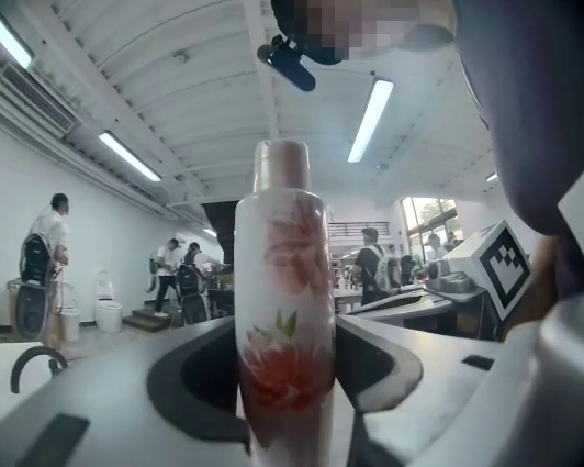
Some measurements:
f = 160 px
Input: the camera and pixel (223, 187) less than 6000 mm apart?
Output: yes
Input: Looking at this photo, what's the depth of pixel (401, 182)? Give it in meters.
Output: 3.191 m.
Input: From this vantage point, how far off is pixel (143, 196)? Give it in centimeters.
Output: It's roughly 280.5 cm from the lens.
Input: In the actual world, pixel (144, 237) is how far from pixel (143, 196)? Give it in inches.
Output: That's roughly 41.2 in.
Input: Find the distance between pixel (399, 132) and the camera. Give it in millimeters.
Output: About 1968 mm from the camera.
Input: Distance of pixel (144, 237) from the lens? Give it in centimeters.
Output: Looks like 319.1 cm.
